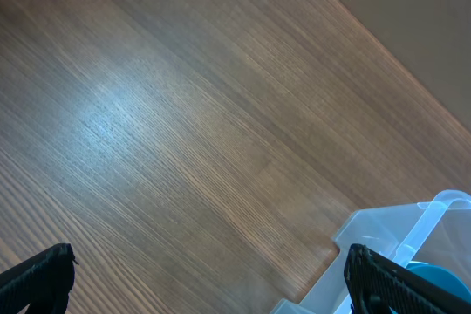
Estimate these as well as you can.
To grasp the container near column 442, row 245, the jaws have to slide right.
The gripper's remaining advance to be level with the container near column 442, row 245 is 18.2 cm.
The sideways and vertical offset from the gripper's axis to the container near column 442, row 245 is 27.3 cm right and 16.7 cm down.
